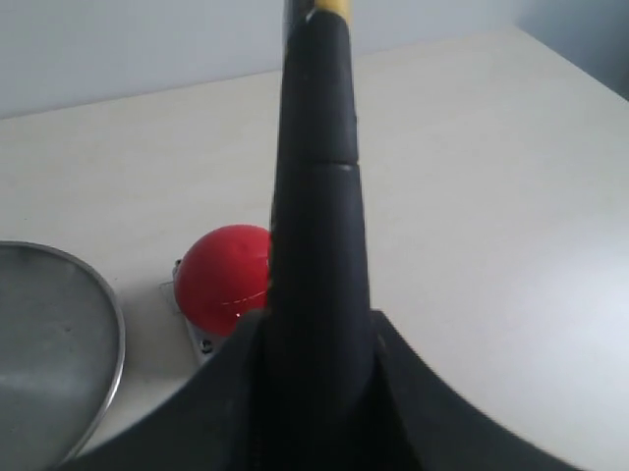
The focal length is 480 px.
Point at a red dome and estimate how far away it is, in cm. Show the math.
Location: (221, 275)
Edges: (219, 333), (223, 228)
Span in the image = √((223 - 219)² + (333 - 228)²) = 105 px
True span ≈ 7.4 cm
Distance = focal length · true span / span in the image = 480 · 7.4 / 105 = 33.8 cm
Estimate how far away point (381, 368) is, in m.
0.088
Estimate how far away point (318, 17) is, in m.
0.124
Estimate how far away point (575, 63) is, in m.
1.031
